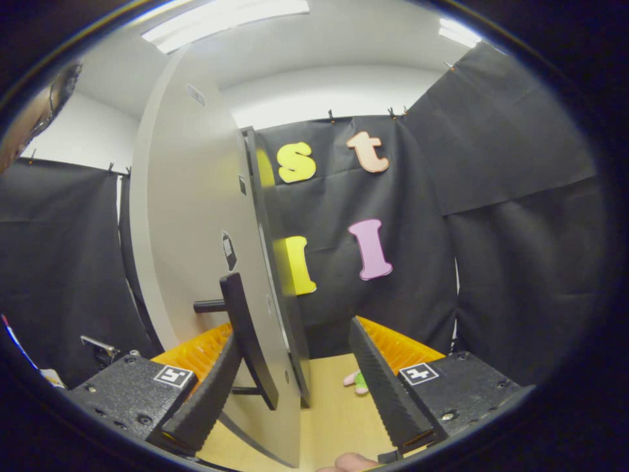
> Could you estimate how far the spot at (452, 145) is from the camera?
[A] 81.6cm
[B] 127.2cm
[A]
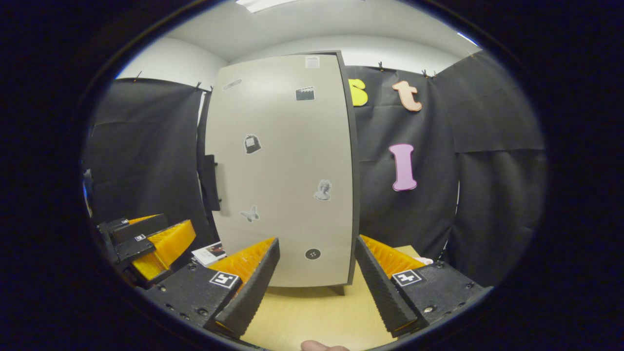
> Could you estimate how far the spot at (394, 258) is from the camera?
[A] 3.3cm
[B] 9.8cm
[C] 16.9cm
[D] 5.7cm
[B]
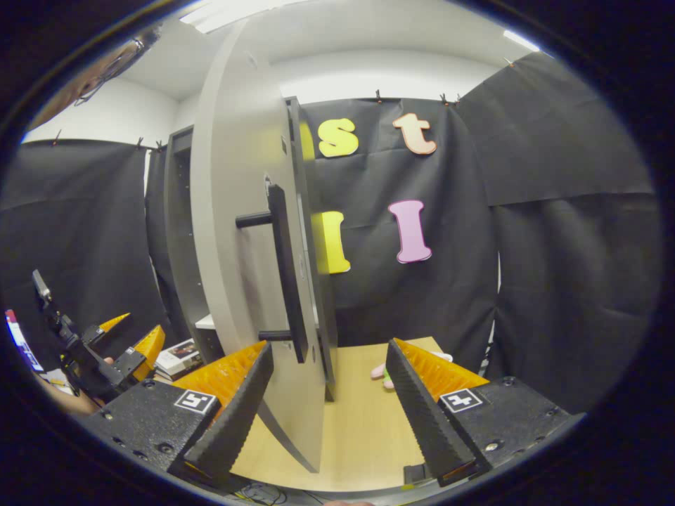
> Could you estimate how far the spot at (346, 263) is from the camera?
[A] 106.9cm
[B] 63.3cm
[A]
